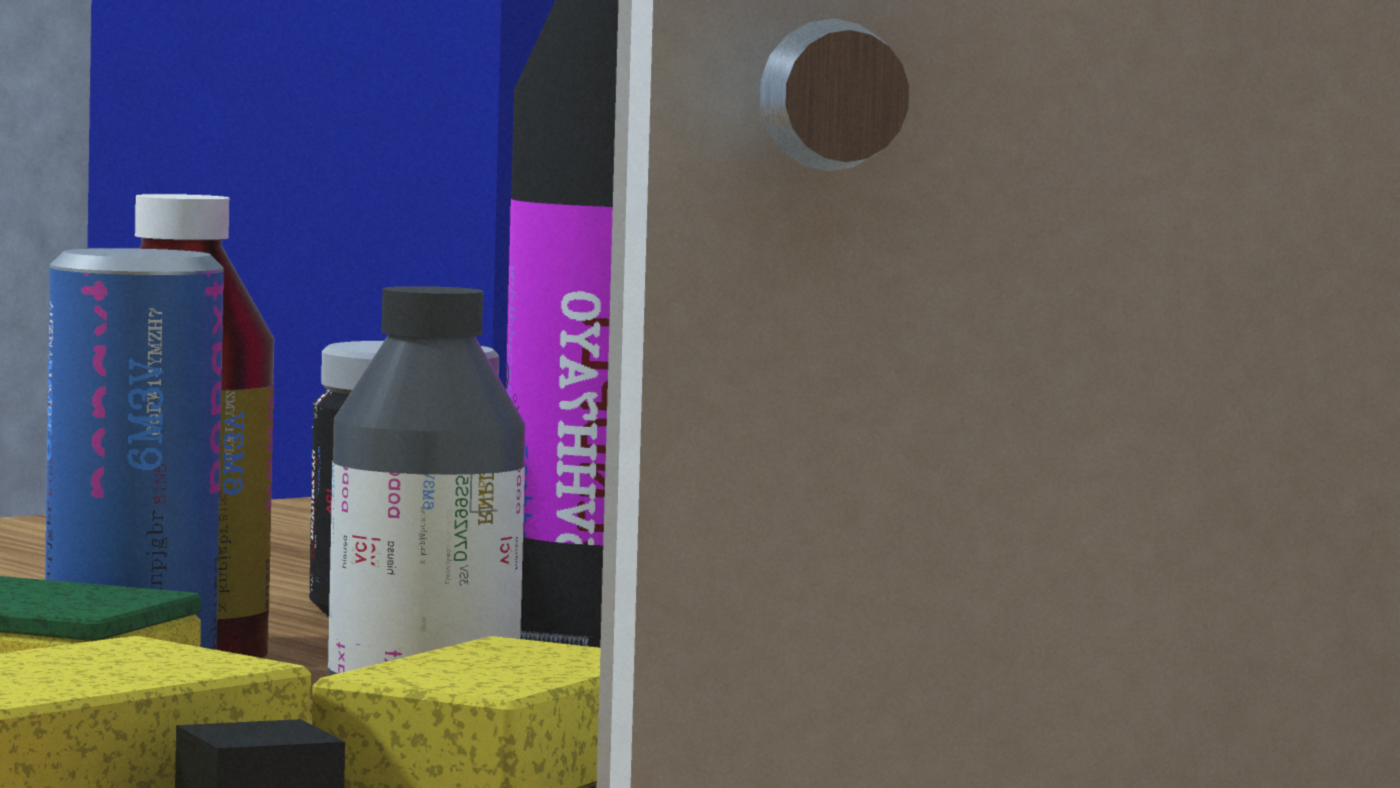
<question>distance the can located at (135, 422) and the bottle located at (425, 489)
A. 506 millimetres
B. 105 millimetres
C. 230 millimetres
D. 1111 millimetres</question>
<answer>B</answer>
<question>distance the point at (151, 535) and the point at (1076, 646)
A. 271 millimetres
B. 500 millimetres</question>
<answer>B</answer>
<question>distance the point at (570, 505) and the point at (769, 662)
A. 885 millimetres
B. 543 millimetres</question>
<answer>B</answer>
